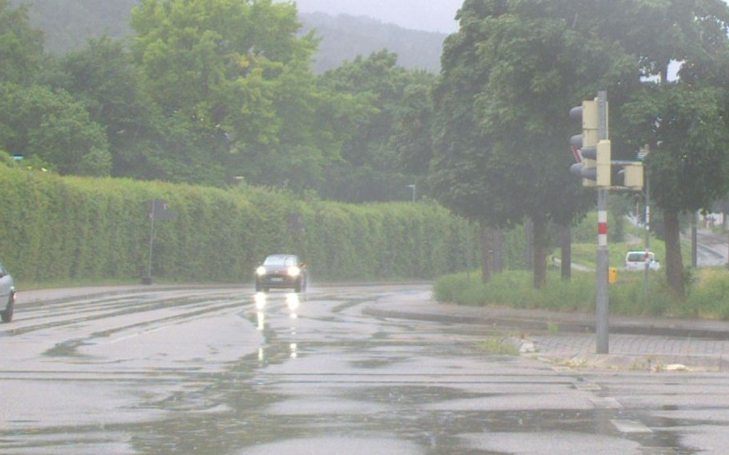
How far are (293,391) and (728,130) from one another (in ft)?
88.2

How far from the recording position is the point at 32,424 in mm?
21287

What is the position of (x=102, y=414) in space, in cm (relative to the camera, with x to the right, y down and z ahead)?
(-216, 153, 2245)

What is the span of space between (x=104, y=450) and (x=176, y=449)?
1.65ft

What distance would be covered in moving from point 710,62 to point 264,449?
1492 inches

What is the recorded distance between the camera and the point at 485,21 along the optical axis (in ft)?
211

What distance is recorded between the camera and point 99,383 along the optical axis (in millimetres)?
27139

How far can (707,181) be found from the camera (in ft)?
176

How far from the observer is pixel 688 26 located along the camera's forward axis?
52477mm

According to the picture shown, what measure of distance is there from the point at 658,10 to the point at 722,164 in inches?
148

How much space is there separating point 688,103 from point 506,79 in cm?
1256

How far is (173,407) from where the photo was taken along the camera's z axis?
77.2 feet

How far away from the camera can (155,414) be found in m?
22.5

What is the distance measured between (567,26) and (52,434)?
33477 millimetres

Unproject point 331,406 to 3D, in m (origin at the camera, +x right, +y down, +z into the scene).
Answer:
(-0.29, 1.55, 23.66)

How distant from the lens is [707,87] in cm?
5245

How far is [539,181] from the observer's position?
6347 cm

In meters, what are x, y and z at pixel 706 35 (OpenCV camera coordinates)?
(6.55, -3.66, 52.15)
